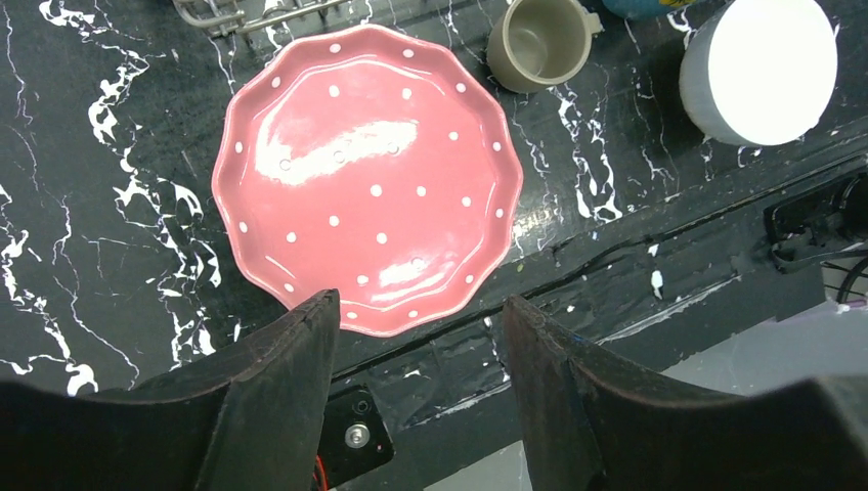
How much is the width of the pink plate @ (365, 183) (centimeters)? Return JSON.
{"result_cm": 19.1}
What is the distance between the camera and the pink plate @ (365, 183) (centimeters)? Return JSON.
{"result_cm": 29.4}
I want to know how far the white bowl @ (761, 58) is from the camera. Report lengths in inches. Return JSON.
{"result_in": 13.0}
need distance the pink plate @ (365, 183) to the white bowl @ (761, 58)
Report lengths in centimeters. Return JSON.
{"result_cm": 31.2}
